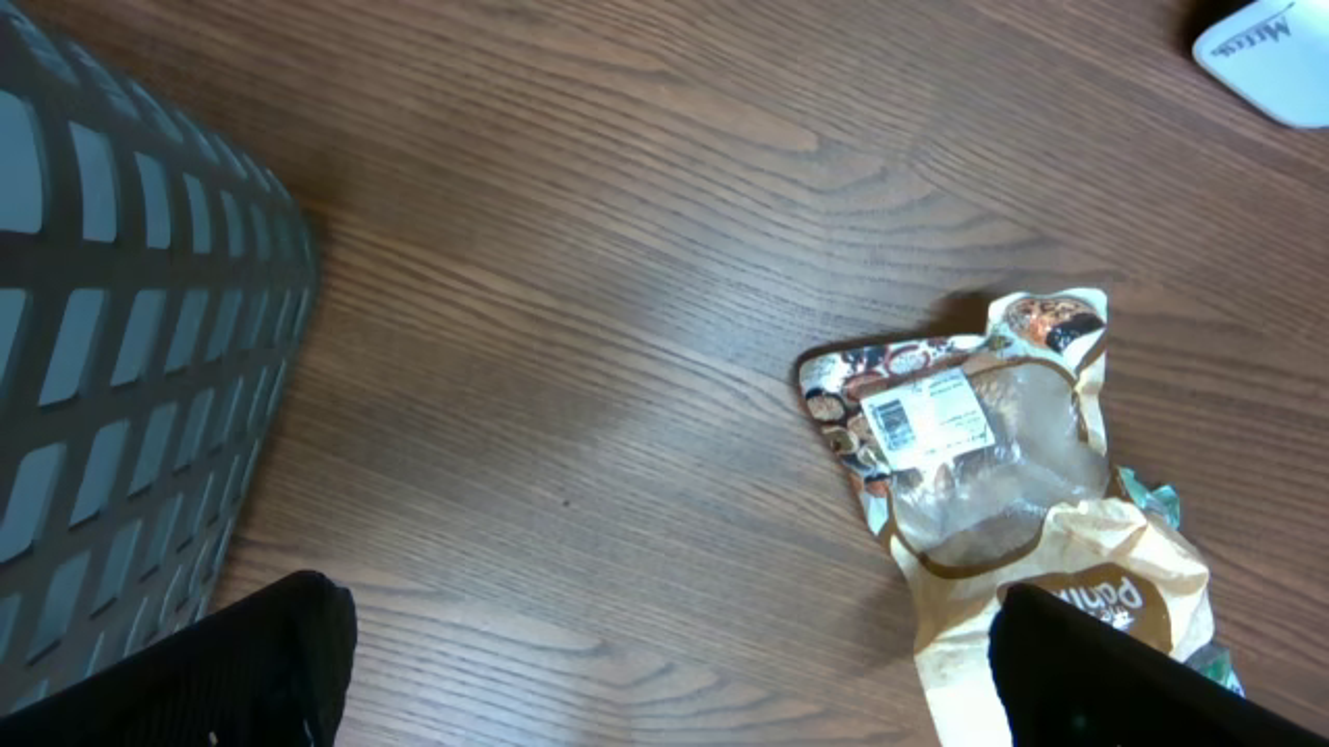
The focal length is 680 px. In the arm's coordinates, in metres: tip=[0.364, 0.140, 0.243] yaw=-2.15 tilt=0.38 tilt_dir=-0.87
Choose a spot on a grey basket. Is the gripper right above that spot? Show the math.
Grey basket: pixel (158, 266)
Where the gripper would land: (610, 394)
Gap right in the image ≈ -0.120 m
Gap up in the image ≈ 0.053 m
Image right, in the arm's axes = (cos(yaw), sin(yaw)) = (cos(-2.15), sin(-2.15)) = (-0.547, -0.837)
Image up, in the arm's axes = (-sin(yaw), cos(yaw)) = (0.837, -0.547)
Move = gap right × image right + gap up × image up = -0.120 × (-0.547, -0.837) + 0.053 × (0.837, -0.547) = (0.110, 0.071) m
Goal = tip + move = (0.364, 0.140) + (0.110, 0.071) = (0.474, 0.211) m
Distance to move = √(0.110² + 0.071²) = 0.131 m
Lined up (within 0.02 m)? 0.131 ≥ 0.02, so no
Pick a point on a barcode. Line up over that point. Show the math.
Barcode: pixel (893, 422)
Where the gripper would land: (610, 394)
Gap right in the image ≈ 0.133 m
Gap up in the image ≈ -0.010 m
Image right, in the arm's axes = (cos(yaw), sin(yaw)) = (cos(-2.15), sin(-2.15)) = (-0.547, -0.837)
Image up, in the arm's axes = (-sin(yaw), cos(yaw)) = (0.837, -0.547)
Move = gap right × image right + gap up × image up = 0.133 × (-0.547, -0.837) + (-0.010) × (0.837, -0.547) = (-0.081, -0.106) m
Goal = tip + move = (0.364, 0.140) + (-0.081, -0.106) = (0.283, 0.034) m
Distance to move = √((-0.081)² + (-0.106)²) = 0.133 m
Lined up to begin with (within 0.02 m)? 0.133 ≥ 0.02, so no
